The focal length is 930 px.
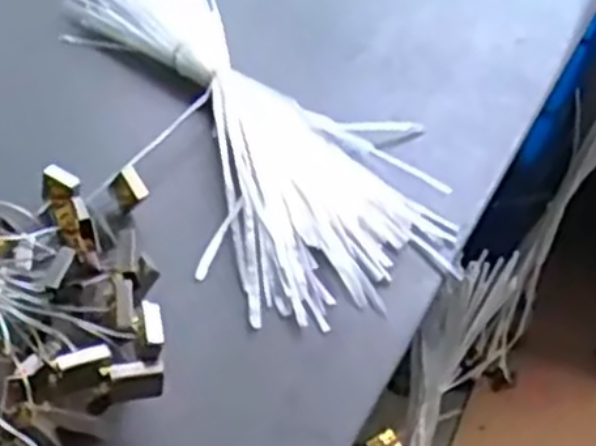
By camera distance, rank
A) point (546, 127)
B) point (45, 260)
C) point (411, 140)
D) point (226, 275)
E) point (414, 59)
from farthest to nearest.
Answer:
point (546, 127), point (414, 59), point (411, 140), point (226, 275), point (45, 260)

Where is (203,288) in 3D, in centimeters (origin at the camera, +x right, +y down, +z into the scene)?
(-6.9, 4.8, 67.5)

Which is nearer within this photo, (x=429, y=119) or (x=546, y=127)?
(x=429, y=119)

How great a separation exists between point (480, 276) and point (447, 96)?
0.28m

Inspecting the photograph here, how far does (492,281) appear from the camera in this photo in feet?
3.58

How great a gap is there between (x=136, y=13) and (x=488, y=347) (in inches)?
38.40

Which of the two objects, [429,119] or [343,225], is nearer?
[343,225]

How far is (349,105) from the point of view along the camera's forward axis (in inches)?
34.84

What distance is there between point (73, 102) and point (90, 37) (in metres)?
0.09

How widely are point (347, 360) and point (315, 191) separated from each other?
0.459 ft

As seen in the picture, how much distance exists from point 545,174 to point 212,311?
0.93m

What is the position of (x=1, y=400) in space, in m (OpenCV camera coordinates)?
(-0.175, 0.105, 0.543)

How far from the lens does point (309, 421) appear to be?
622 mm

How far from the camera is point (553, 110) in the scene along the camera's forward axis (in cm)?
142.6

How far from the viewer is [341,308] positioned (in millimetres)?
671

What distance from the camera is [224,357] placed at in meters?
0.64

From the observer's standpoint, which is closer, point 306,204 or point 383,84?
point 306,204

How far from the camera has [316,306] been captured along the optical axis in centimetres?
66.8

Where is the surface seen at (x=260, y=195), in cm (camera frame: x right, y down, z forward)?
(-2.9, -2.1, 71.2)

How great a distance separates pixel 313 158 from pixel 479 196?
0.15 meters

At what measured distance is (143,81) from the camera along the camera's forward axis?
2.737 feet

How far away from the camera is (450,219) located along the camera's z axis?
76.7 cm

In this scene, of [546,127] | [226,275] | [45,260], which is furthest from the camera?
[546,127]
